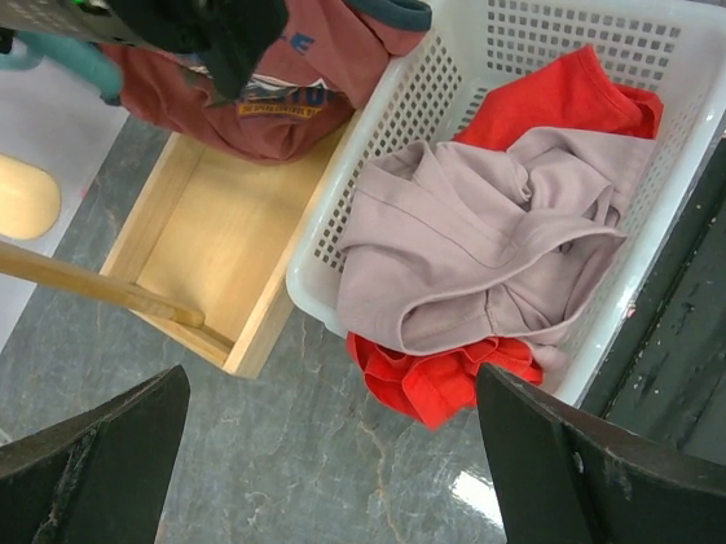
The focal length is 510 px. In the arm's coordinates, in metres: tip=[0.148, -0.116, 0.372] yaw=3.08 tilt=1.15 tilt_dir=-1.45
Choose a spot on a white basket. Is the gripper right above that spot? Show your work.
White basket: at (678, 51)
Going straight down, the gripper lands at: (460, 410)
Offset right in the image ~ 0.185 m
Offset up in the image ~ 0.281 m
Image right, in the arm's axes = (cos(yaw), sin(yaw)) = (cos(3.08), sin(3.08)) = (-0.998, 0.062)
Image up, in the arm's axes = (-sin(yaw), cos(yaw)) = (-0.062, -0.998)
Move = offset right * image right + offset up * image up = 0.185 * (-0.998, 0.062) + 0.281 * (-0.062, -0.998) = (-0.202, -0.269) m
Target = tip + move = (0.148, -0.116) + (-0.202, -0.269) = (-0.054, -0.385) m
Distance to move = sqrt((-0.202)**2 + (-0.269)**2) = 0.336 m
Lined up (within 0.02 m)? 0.336 >= 0.02, so no
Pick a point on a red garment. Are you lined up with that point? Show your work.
Red garment: at (571, 96)
Going straight down, the gripper lands at: (460, 410)
Offset right in the image ~ 0.105 m
Offset up in the image ~ 0.274 m
Image right, in the arm's axes = (cos(yaw), sin(yaw)) = (cos(3.08), sin(3.08)) = (-0.998, 0.062)
Image up, in the arm's axes = (-sin(yaw), cos(yaw)) = (-0.062, -0.998)
Move = offset right * image right + offset up * image up = 0.105 * (-0.998, 0.062) + 0.274 * (-0.062, -0.998) = (-0.122, -0.267) m
Target = tip + move = (0.148, -0.116) + (-0.122, -0.267) = (0.026, -0.383) m
Distance to move = sqrt((-0.122)**2 + (-0.267)**2) = 0.294 m
Lined up (within 0.02 m)? 0.294 >= 0.02, so no
